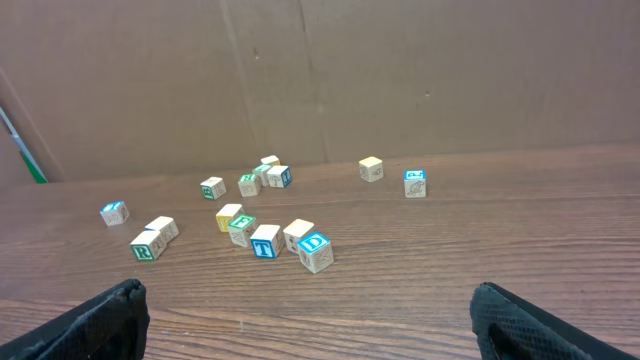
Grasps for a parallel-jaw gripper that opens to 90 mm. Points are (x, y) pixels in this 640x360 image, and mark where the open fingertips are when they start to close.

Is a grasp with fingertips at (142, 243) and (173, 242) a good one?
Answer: Yes

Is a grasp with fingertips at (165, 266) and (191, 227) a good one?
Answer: No

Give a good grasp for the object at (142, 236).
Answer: [[133, 261], [179, 227]]

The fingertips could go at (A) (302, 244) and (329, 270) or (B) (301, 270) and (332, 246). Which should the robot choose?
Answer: B

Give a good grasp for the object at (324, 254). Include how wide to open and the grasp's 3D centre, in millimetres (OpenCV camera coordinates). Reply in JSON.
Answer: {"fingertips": [[299, 270], [333, 246]], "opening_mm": 54, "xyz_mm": [0, 94, 384]}

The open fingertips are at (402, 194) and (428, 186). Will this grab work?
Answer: Yes

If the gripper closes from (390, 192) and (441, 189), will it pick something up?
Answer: Yes

